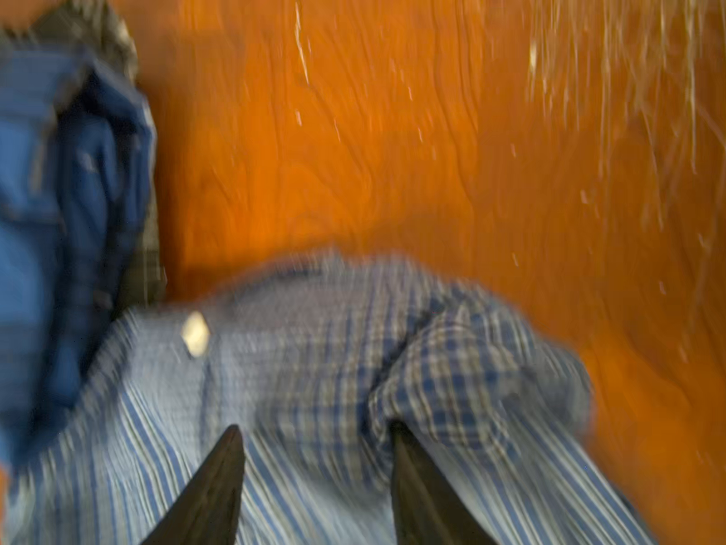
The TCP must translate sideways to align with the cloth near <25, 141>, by 12.1 centimetres left.
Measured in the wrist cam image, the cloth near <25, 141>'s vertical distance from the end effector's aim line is 7.4 centimetres up.
